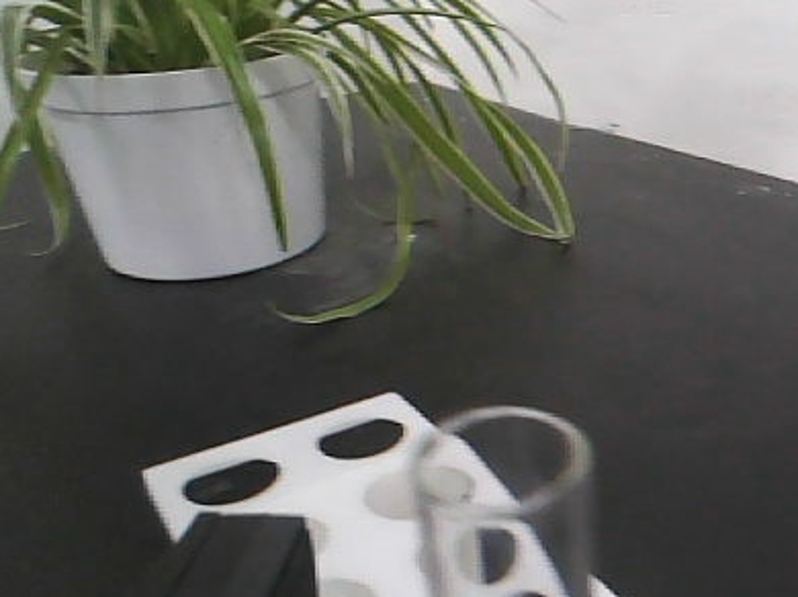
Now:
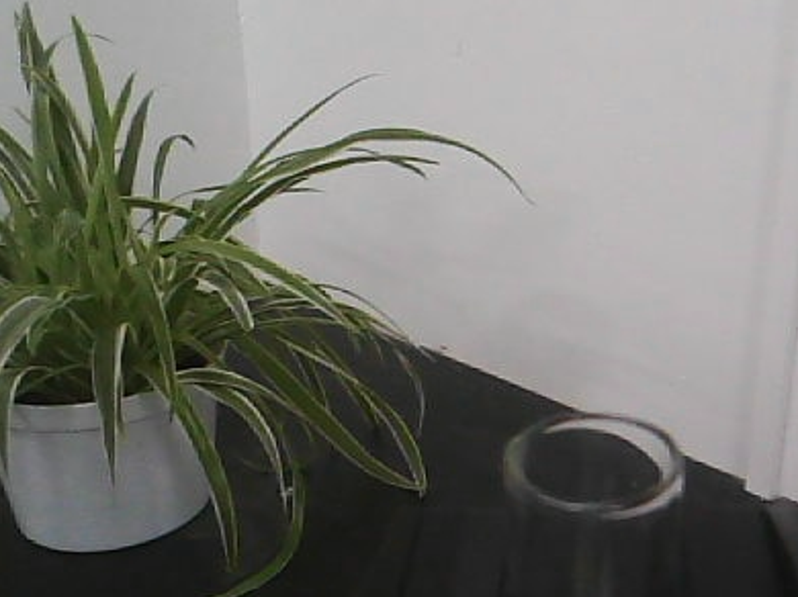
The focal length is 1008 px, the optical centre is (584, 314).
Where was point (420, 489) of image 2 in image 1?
[563, 238]
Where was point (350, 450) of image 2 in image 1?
[482, 193]
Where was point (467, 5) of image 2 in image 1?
out of view
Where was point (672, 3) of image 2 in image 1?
out of view
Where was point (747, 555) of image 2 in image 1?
on the gripper
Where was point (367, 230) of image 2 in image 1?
out of view
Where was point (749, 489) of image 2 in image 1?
out of view
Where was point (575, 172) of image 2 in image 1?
out of view
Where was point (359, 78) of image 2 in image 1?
out of view
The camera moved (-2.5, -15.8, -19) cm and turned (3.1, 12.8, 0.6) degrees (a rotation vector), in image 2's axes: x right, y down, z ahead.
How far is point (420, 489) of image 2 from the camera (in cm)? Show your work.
In image 1: (563, 238)
Lens distortion: small
With the camera's turn undone = (563, 238) rotated by (-3.1, -12.8, -0.6) degrees = (333, 293)
Parallax in y = 293 - 489 = -196 px
Pixels from centre = 293 - 314 = -21 px
Depth = (focal length * move down - pixels from centre * move ahead) / parallax = (1008 * (-15.8) - (-21) * (-19)) / (-196) = (-15926.4 - 399) / (-196) = -16325.4 / (-196) = 83.3 cm
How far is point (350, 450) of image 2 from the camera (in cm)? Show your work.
In image 1: (482, 193)
Lens distortion: small
With the camera's turn undone = (482, 193) rotated by (-3.1, -12.8, -0.6) degrees = (245, 246)
Parallax in y = 246 - 450 = -204 px
Pixels from centre = 246 - 314 = -68 px
Depth = (focal length * move down - pixels from centre * move ahead) / parallax = (1008 * (-15.8) - (-68) * (-19)) / (-204) = (-15926.4 - 1292) / (-204) = -17218.4 / (-204) = 84.4 cm
